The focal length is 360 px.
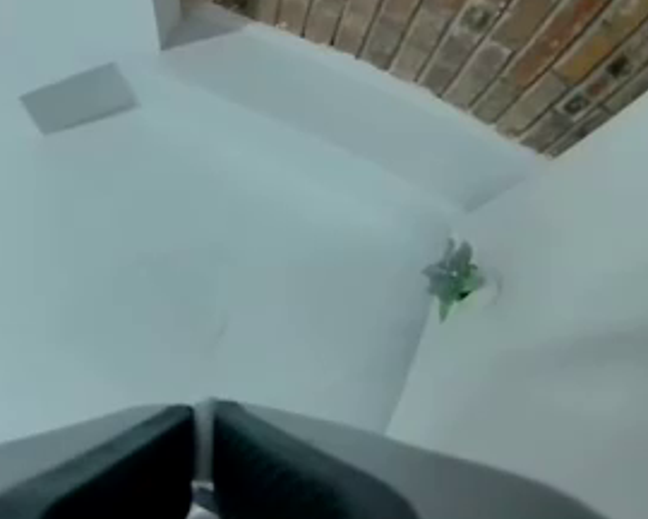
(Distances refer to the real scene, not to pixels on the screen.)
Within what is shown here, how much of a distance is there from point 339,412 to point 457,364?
24.3 centimetres

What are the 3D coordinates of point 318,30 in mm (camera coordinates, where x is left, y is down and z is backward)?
(-10, -431, -620)

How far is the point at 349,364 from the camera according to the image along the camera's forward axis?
2.229 feet

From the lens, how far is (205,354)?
2.007 feet

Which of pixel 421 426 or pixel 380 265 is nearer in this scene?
pixel 421 426

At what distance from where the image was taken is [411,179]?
2.123ft

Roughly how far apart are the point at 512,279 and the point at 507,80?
357 millimetres

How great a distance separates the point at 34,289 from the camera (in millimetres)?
542

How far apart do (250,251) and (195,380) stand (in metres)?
0.261

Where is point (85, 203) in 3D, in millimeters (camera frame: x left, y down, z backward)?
(473, -109, -610)

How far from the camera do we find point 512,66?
56.6 centimetres

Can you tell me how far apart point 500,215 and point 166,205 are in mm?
585

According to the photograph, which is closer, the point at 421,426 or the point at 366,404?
the point at 421,426

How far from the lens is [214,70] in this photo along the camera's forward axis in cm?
60.0

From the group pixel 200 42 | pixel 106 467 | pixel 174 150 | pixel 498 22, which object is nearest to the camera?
pixel 106 467

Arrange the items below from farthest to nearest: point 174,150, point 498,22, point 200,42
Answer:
point 174,150 > point 200,42 > point 498,22

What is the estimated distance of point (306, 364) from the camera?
2.159 feet

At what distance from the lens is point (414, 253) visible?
770 mm

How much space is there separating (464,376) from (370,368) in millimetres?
228

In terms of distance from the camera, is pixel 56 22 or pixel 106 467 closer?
pixel 106 467

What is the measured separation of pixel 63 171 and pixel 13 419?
0.518 meters

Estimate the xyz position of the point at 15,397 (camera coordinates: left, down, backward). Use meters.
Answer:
(0.539, 0.279, -0.487)

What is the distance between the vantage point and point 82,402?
52.8cm
